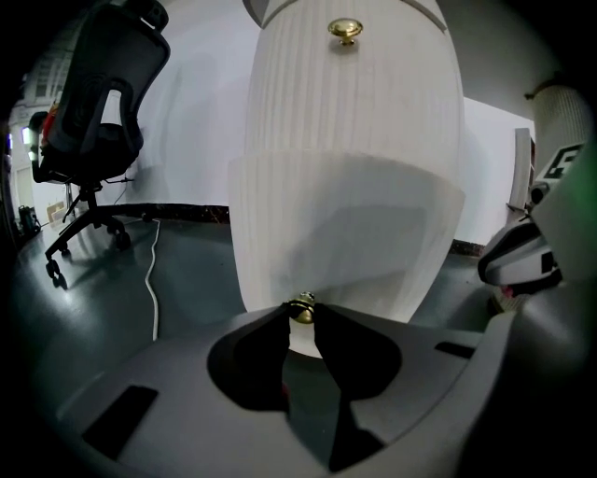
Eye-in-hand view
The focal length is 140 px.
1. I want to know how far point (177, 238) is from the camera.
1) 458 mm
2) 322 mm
1)
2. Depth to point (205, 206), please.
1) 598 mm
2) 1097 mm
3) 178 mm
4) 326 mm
1)
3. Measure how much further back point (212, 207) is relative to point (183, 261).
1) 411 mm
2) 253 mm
2)
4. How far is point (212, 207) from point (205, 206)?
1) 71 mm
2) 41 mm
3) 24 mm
2)
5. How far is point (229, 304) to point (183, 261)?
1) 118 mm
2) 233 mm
2)
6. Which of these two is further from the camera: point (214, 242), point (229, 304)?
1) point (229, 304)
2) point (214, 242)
2)
